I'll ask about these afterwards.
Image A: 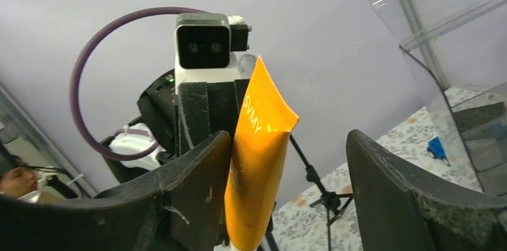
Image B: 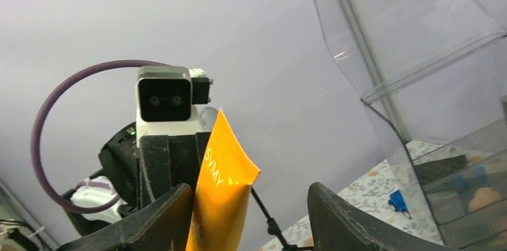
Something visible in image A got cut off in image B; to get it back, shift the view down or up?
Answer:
Down
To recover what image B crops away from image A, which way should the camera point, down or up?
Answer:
Down
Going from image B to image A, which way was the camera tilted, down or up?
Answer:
Down
